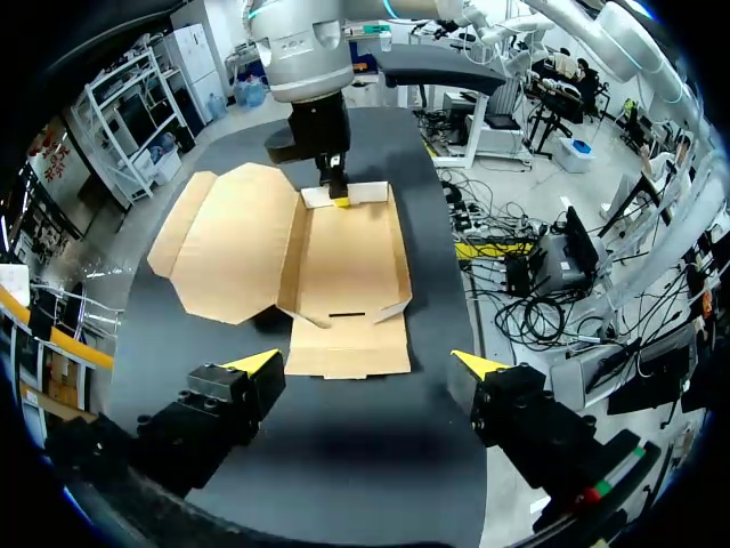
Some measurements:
What depth does the camera see the surface at (204,106) at?
1) 2471 mm
2) 5283 mm
1)
Is the surface at (421,421) farther from the camera than the surface at (194,112)?
1) Yes
2) No
2)
Is the surface at (191,220) less than 400 mm away from where the picture was taken?
1) No
2) Yes
2)
What's the distance to the surface at (407,332) from the camera position?
1) 279 mm
2) 151 mm
1)
What's the range from the camera to the surface at (388,410)?
1) 127 mm
2) 235 mm
3) 69 mm
2)
Please give distance of the surface at (421,421) from the surface at (407,332).
1) 63 mm
2) 109 mm
3) 36 mm
4) 190 mm
2)
